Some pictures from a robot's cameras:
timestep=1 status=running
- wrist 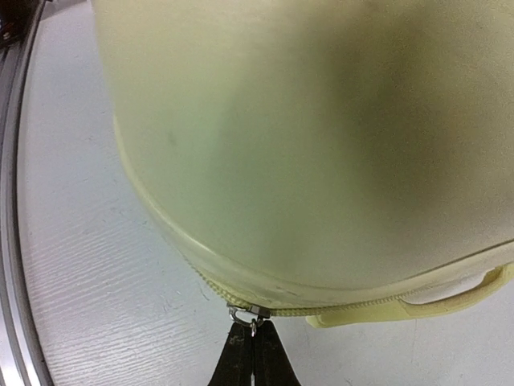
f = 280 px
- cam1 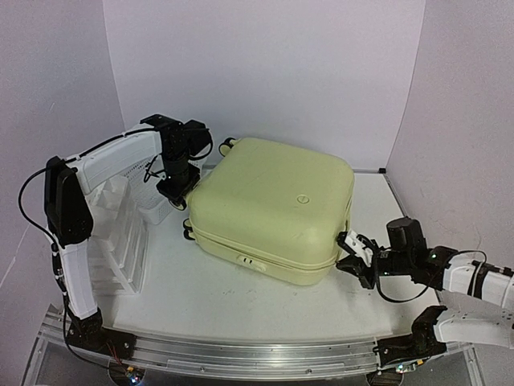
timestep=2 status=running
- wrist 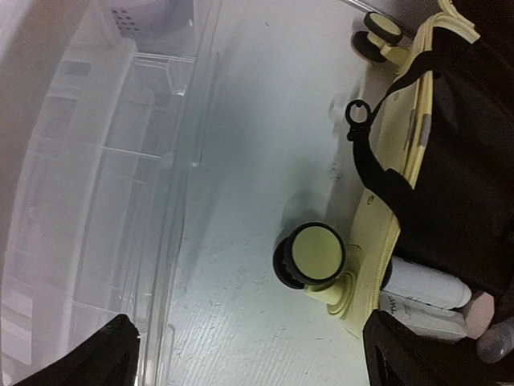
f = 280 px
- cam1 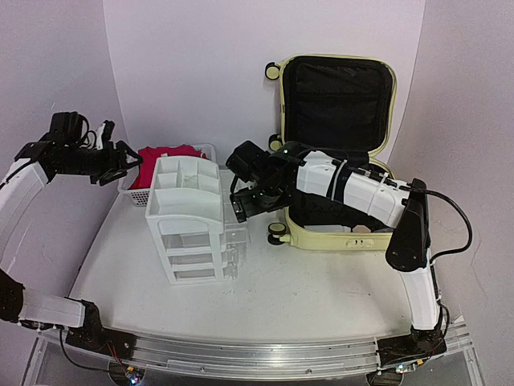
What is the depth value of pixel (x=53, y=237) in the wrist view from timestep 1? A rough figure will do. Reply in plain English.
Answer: Pixel (x=53, y=237) in the wrist view from timestep 1 has a depth from the camera of 20 cm.
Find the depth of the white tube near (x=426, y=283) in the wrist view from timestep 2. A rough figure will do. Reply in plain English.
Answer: Measured from the camera, the white tube near (x=426, y=283) in the wrist view from timestep 2 is 24 cm away.
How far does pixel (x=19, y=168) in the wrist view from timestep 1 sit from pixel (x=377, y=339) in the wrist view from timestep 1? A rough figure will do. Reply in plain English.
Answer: The distance from pixel (x=377, y=339) in the wrist view from timestep 1 to pixel (x=19, y=168) in the wrist view from timestep 1 is 38 cm.
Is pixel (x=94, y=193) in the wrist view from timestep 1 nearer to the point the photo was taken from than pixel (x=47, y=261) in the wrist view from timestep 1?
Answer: nope
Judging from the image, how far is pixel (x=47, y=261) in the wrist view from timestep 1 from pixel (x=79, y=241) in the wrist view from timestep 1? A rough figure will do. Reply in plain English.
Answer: A straight line from pixel (x=47, y=261) in the wrist view from timestep 1 to pixel (x=79, y=241) in the wrist view from timestep 1 would be 4 cm long.
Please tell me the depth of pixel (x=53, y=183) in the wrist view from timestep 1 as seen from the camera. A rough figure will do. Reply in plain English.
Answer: Pixel (x=53, y=183) in the wrist view from timestep 1 appears at a camera distance of 22 cm.
